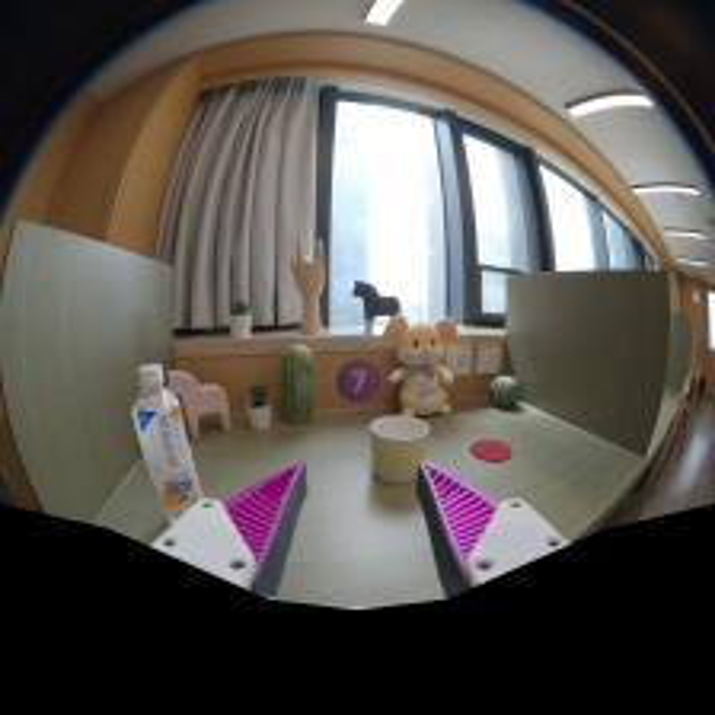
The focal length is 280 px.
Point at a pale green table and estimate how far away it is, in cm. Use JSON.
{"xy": [320, 544], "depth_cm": 28.0}
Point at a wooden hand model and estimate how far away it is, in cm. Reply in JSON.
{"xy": [311, 288], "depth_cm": 77.5}
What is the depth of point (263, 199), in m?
0.875
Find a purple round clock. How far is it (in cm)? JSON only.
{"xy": [359, 381], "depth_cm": 74.5}
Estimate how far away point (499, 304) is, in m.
1.452
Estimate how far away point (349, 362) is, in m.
0.732
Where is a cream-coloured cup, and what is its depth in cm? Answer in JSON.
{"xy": [397, 448], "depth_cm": 39.4}
